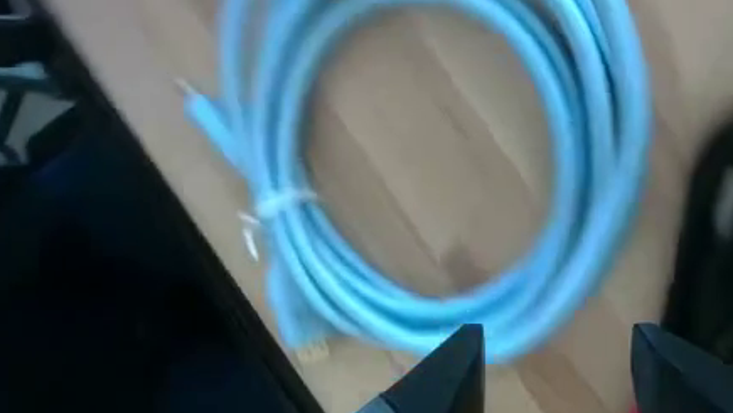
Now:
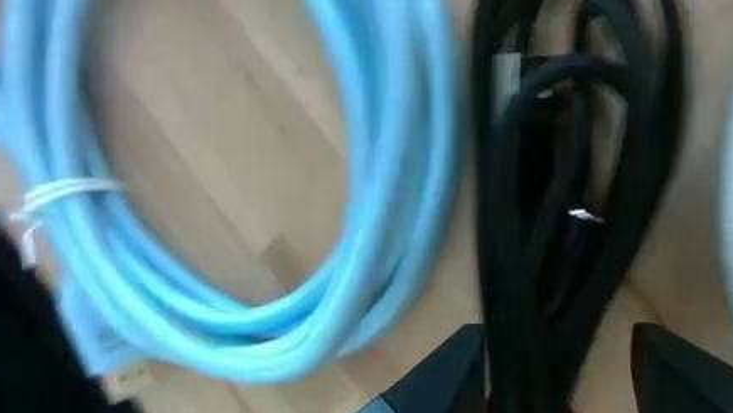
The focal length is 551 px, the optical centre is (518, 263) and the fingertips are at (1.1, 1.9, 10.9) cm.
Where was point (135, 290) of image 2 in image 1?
[337, 281]
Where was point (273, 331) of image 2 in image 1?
[454, 322]
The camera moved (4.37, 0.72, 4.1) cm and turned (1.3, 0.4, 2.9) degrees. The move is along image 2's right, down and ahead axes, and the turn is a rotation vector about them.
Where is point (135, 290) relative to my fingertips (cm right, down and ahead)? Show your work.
In image 1: (337, 281)
Lens distortion: small
Without the rotation = (337, 281) rotated by (-1.3, -0.4, -2.9) degrees = (334, 303)
Parallax in x = 334 - 135 = 199 px
Pixels from centre = 334 - 518 = -184 px
Depth = (focal length * move right - pixels from centre * move ahead) / parallax = (551 * 4.37 - (-184) * 4.1) / 199 = (2407.87 - (-754.4)) / 199 = 3162.27 / 199 = 15.9 cm
Right of the camera = (x - centre x) * depth / focal length = (135 - 518) * 15.9 / 551 = -11.1 cm
Down from the camera = (y - centre y) * depth / focal length = (290 - 263) * 15.9 / 551 = 0.8 cm
Offset = (right, down, depth) - fingertips = (-11.1, 0.8, 15.9) - (1.1, 1.9, 10.9) = (-12.2, -1.1, 5.0) cm
Between the fingers? no
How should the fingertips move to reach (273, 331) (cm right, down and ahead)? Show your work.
In image 1: (454, 322)
Lens distortion: small
Without the rotation = (454, 322) rotated by (-1.3, -0.4, -2.9) degrees = (453, 338)
Parallax in x = 453 - 273 = 180 px
Pixels from centre = 453 - 518 = -65 px
Depth = (focal length * move right - pixels from centre * move ahead) / parallax = (551 * 4.37 - (-65) * 4.1) / 180 = (2407.87 - (-266.5)) / 180 = 2674.37 / 180 = 14.9 cm
Right of the camera = (x - centre x) * depth / focal length = (273 - 518) * 14.9 / 551 = -6.6 cm
Down from the camera = (y - centre y) * depth / focal length = (331 - 263) * 14.9 / 551 = 1.8 cm
Offset = (right, down, depth) - fingertips = (-6.6, 1.8, 14.9) - (1.1, 1.9, 10.9) = (-7.7, -0.1, 4.0) cm
Between the fingers? no
